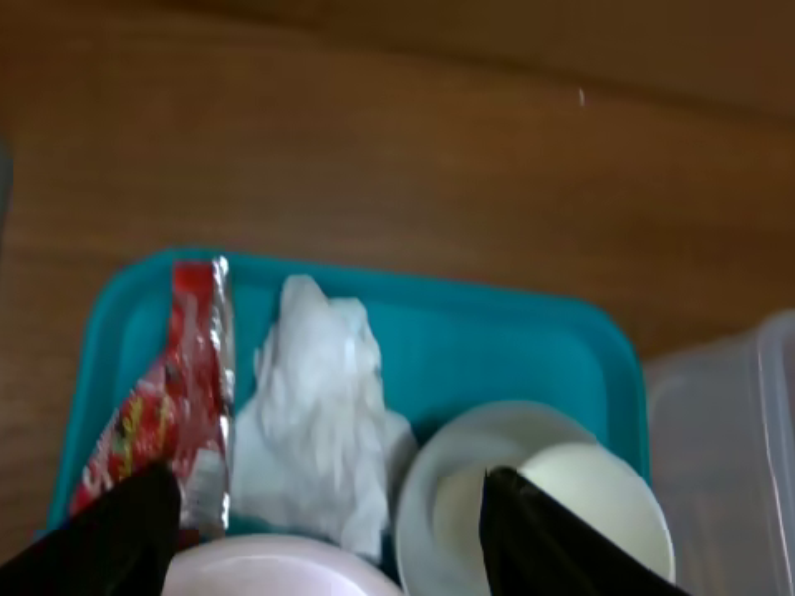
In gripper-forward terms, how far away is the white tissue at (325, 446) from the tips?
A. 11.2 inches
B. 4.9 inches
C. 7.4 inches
B
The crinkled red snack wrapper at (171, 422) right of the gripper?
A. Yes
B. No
B
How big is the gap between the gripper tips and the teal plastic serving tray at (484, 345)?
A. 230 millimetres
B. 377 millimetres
A
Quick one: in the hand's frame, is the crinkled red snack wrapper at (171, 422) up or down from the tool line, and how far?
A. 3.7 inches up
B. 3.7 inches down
B
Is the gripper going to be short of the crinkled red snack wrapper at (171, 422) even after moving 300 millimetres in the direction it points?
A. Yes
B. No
B
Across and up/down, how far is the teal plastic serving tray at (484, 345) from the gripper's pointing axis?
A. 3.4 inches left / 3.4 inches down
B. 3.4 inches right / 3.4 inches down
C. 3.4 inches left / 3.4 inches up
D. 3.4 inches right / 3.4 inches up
B
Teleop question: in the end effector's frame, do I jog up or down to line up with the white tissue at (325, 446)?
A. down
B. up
A
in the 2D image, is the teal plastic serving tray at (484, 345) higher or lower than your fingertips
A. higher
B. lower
A
